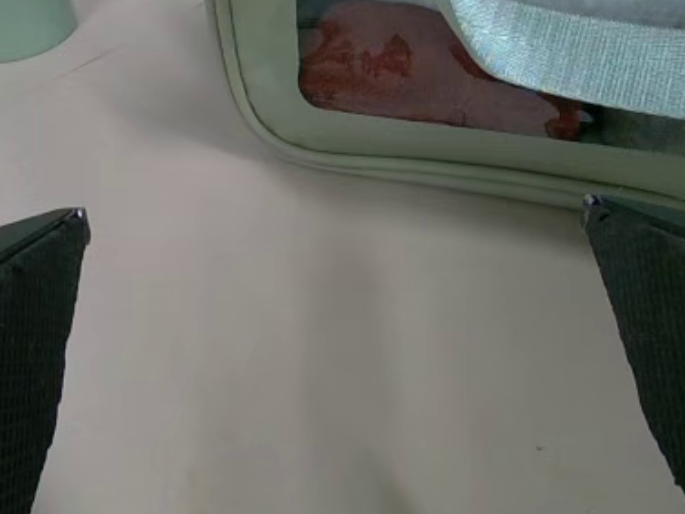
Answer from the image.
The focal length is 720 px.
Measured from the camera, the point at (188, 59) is 28.6 cm away.
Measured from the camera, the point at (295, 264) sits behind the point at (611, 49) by 3.1 cm.
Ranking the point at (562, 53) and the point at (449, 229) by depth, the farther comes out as the point at (449, 229).
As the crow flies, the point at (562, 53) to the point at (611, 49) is 1.1 cm.
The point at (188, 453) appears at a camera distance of 16.9 cm.
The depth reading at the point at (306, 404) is 17.7 cm.
